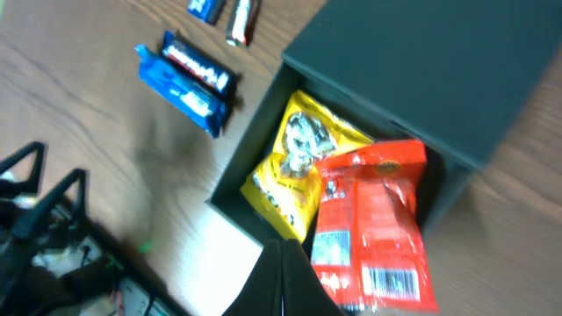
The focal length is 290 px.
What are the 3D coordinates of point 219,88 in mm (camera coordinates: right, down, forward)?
(-81, -93, 389)

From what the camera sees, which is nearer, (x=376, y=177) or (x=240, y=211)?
(x=376, y=177)

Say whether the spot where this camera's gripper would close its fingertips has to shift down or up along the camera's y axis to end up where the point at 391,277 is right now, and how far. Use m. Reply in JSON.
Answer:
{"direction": "down", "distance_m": 0.061}

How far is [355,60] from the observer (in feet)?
0.89

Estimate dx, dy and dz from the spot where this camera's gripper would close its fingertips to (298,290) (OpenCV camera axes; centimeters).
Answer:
(0.5, -0.4, -3.1)

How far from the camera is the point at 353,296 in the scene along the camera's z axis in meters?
0.23

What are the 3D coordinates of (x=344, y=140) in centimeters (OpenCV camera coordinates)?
(6.9, -1.7, 29.8)

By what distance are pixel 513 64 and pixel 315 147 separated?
189mm

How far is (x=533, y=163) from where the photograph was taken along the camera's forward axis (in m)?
0.27

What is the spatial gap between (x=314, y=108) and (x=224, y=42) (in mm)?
179

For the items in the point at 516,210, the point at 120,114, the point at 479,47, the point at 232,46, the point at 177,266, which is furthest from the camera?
the point at 120,114

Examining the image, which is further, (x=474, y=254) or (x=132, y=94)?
(x=132, y=94)

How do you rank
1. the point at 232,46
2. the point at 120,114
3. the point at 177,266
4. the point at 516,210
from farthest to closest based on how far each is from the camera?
the point at 120,114 > the point at 177,266 > the point at 232,46 > the point at 516,210

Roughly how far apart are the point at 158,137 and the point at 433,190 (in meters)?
0.40

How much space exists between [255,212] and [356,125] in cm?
16.2

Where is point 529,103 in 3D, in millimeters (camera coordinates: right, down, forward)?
(241, -51, 272)

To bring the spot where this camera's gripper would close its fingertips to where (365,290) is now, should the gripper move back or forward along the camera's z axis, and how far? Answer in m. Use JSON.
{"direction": "forward", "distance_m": 0.130}

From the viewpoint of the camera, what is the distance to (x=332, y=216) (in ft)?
0.91

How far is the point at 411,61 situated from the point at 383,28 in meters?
0.04

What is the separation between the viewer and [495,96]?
0.24 metres

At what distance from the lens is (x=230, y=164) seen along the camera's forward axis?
0.31m

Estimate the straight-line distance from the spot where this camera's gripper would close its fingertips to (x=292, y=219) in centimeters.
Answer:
23.2

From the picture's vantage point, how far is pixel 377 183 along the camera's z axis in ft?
0.89

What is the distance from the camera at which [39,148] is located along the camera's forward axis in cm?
35.8

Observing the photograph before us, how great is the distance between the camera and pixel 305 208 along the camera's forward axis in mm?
315

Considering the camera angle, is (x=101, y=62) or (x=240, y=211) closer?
(x=240, y=211)
